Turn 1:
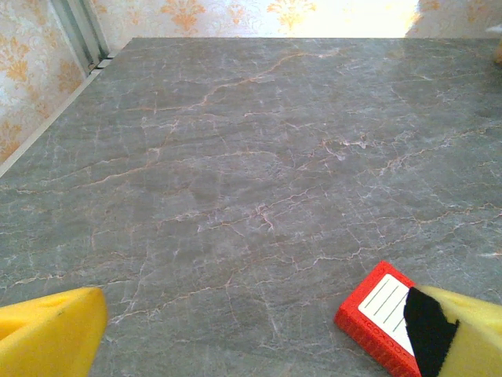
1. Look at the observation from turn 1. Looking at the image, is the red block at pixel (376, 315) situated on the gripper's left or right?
right
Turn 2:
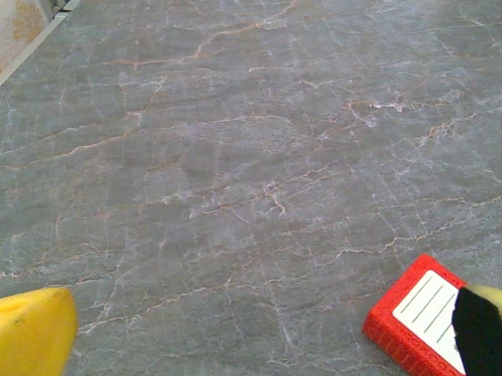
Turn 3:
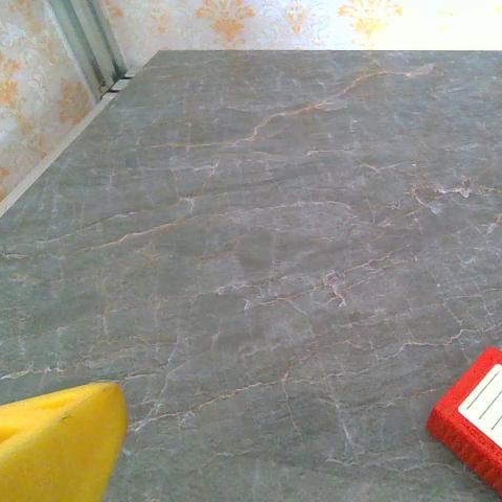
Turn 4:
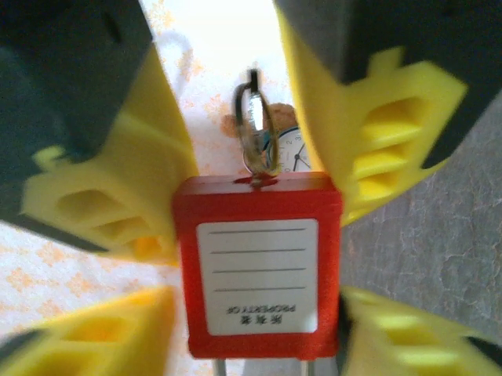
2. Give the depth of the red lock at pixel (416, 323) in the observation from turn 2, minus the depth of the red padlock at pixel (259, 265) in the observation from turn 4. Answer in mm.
73
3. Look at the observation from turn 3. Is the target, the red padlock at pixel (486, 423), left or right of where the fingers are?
right
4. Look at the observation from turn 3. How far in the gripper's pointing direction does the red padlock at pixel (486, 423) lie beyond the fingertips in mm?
34
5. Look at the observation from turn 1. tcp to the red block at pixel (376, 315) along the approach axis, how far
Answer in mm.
35
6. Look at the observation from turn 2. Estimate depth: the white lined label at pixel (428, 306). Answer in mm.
147
